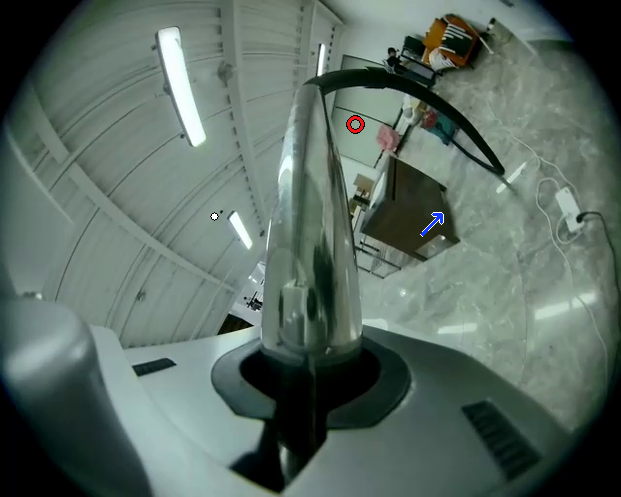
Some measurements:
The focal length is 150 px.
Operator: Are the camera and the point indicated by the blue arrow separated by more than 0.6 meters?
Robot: Yes.
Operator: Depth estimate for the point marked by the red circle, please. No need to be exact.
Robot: 3.9 meters.
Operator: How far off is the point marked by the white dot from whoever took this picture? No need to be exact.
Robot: 2.2 meters.
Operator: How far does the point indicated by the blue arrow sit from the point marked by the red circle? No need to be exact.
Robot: 4.8 meters.
